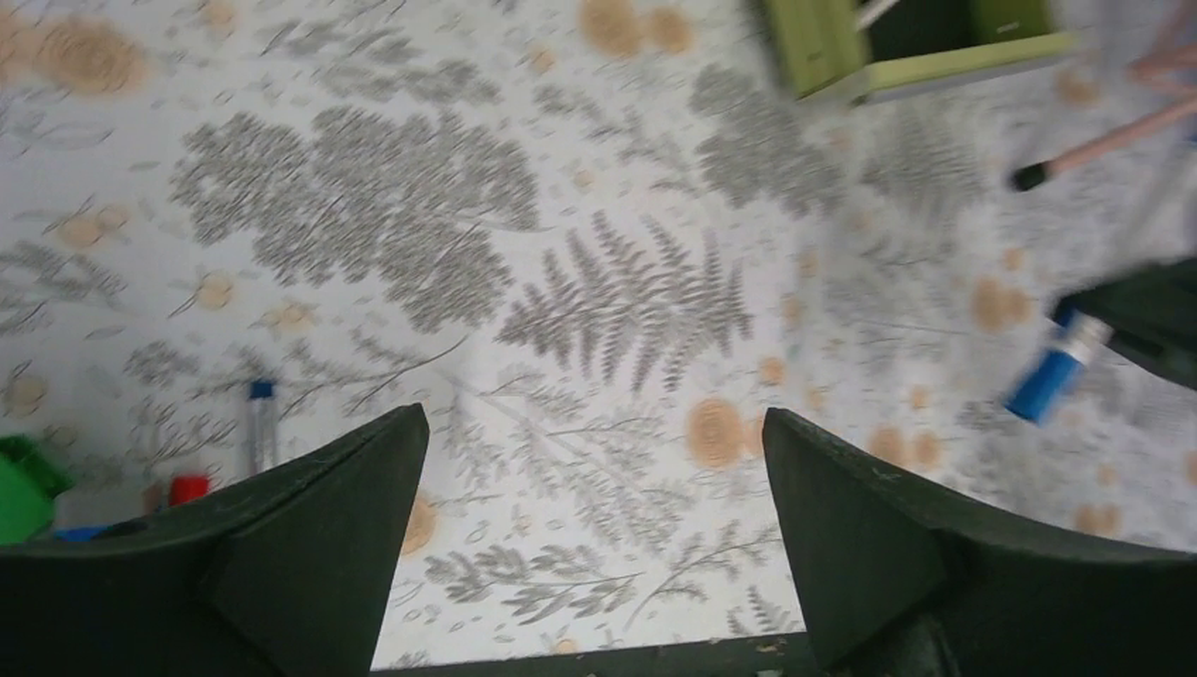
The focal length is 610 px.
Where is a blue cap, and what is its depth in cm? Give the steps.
Position in the image: (1045, 387)
Edge pixels: (1020, 416), (1071, 356)
Apparent size = sqrt((1071 - 1020)**2 + (416 - 356)**2) = 79 px
Actual size ~ 3.3 cm
Distance from the camera = focal length * actual size / apparent size = 610 * 3.3 / 79 = 25.5 cm
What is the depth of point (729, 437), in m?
0.352
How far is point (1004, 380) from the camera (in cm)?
48.1
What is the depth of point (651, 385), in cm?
33.2
